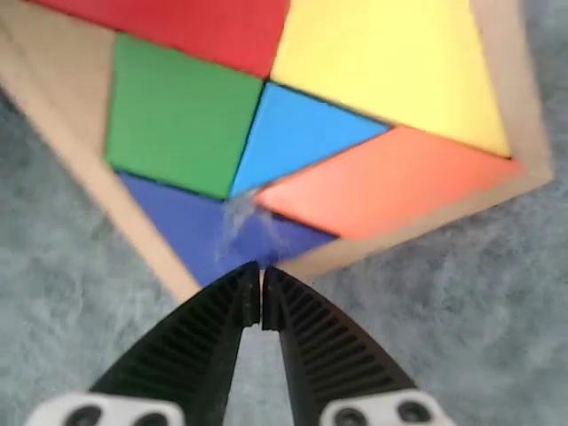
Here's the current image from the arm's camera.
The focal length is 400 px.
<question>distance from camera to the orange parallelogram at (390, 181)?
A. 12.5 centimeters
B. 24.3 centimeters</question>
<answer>A. 12.5 centimeters</answer>
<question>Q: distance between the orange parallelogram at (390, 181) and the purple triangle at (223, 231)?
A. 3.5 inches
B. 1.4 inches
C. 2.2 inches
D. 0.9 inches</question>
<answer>C. 2.2 inches</answer>
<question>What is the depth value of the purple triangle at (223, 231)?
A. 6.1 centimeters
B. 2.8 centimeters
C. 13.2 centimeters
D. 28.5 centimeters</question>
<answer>C. 13.2 centimeters</answer>
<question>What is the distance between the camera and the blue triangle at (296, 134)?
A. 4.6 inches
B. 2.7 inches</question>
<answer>A. 4.6 inches</answer>
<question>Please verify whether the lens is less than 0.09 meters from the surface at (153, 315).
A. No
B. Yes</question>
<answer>A. No</answer>
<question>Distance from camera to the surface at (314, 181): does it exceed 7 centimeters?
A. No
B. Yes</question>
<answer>B. Yes</answer>
